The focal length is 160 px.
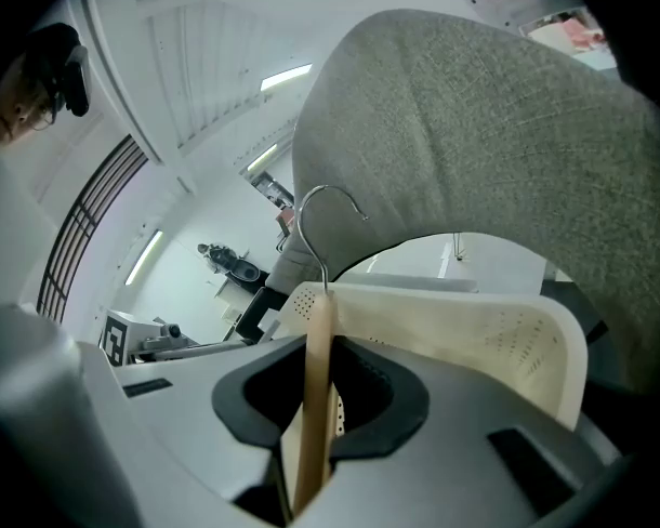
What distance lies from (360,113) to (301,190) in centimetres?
15.7

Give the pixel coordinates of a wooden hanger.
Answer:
[315,363]

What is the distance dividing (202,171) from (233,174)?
2.260 feet

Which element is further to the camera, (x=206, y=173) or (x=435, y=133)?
(x=206, y=173)

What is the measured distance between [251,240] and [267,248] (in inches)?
14.90

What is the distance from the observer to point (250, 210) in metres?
3.260

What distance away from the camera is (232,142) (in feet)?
8.635

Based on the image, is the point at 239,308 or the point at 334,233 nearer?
the point at 334,233

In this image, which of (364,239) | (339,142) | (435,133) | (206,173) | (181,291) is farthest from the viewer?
(206,173)

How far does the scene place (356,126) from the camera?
160 mm

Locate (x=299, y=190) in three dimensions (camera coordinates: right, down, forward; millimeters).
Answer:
(-54, -129, 269)

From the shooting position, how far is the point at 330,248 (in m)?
0.304

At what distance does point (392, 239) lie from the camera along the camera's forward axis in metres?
0.251

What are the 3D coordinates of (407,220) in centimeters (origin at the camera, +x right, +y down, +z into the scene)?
(10.8, -6.0, 21.1)

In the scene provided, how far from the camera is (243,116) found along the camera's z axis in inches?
79.87

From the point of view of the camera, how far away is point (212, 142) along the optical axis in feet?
6.890

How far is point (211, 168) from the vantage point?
2768 millimetres

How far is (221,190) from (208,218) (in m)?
0.671
